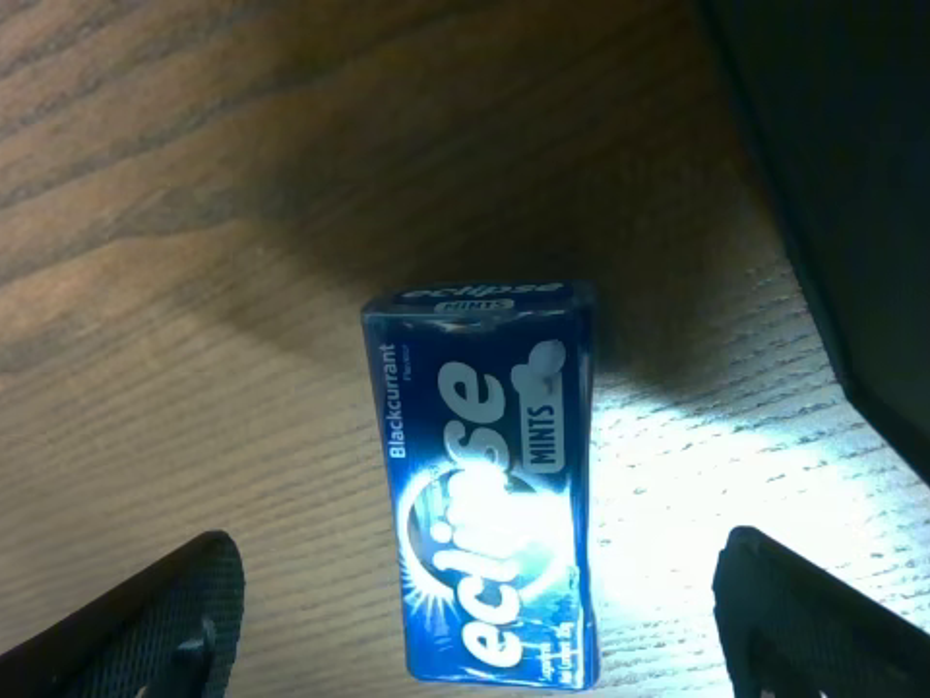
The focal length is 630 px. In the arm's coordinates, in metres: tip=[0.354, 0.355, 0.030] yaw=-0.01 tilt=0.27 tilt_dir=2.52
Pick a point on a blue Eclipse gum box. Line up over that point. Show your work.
Blue Eclipse gum box: pixel (477, 346)
Where the gripper would land: (493, 525)
Gap right in the picture ≈ -0.003 m
Gap up in the picture ≈ 0.032 m
Picture right, in the arm's axes = (cos(yaw), sin(yaw)) = (cos(-0.01), sin(-0.01)) = (1.000, -0.010)
Picture up, in the arm's axes = (-sin(yaw), cos(yaw)) = (0.010, 1.000)
Move = gap right · picture right + gap up · picture up = -0.003 · (1.000, -0.010) + 0.032 · (0.010, 1.000) = (-0.003, 0.032) m
Target = tip + move = (0.354, 0.355) + (-0.003, 0.032) = (0.351, 0.387) m
Distance to move = √((-0.003)² + 0.032²) = 0.032 m
Lined up already (within 0.02 m)? 0.032 ≥ 0.02, so no
